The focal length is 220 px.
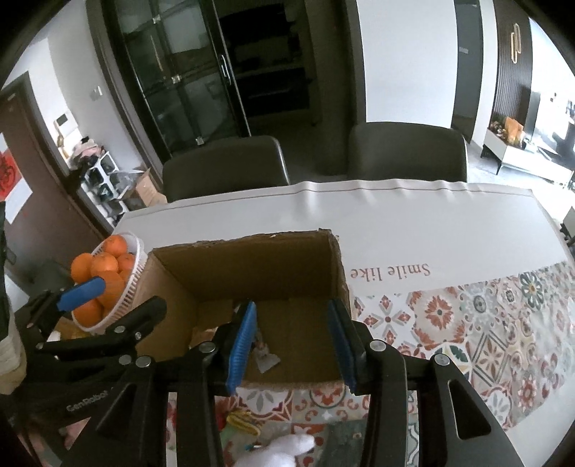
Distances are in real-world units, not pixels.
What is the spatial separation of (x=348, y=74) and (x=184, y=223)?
4.208 feet

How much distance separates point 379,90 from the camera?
0.920 metres

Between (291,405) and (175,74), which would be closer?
(291,405)

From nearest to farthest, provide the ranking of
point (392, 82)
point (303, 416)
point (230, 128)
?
point (303, 416) → point (392, 82) → point (230, 128)

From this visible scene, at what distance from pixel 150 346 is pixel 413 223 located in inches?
19.39

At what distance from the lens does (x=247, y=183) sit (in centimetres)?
54.5

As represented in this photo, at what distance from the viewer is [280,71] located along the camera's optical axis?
2.077m

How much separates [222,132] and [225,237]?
1.184 metres

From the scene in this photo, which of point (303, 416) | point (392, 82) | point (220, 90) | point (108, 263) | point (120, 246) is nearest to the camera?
point (303, 416)

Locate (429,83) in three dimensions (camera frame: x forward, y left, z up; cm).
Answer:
(80.6, -78.9, 93.0)

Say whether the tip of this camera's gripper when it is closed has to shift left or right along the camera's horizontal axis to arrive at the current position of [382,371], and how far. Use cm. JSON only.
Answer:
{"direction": "right", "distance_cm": 2.9}

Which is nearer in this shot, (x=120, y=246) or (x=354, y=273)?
(x=354, y=273)

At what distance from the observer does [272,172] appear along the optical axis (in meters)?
0.523

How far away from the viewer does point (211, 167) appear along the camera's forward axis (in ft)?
1.750

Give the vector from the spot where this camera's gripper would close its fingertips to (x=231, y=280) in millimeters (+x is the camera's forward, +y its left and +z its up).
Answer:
(166, 82, -9)

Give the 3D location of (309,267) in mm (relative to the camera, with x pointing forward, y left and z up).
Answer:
(268, -22, -24)

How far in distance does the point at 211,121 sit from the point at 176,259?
135.2 centimetres

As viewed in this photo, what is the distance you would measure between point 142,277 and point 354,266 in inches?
12.72

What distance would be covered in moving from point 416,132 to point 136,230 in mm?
840

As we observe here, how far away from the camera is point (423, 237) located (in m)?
0.375

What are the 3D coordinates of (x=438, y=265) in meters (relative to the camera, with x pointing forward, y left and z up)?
(0.333, -0.264, -0.032)

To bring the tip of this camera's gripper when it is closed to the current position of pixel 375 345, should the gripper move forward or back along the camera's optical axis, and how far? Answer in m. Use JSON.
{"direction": "back", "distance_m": 0.055}

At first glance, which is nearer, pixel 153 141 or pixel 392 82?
pixel 392 82

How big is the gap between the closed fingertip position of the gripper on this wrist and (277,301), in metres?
0.214

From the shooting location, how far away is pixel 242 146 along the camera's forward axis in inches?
19.66

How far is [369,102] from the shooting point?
98.8 centimetres

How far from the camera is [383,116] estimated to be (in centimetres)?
104.7
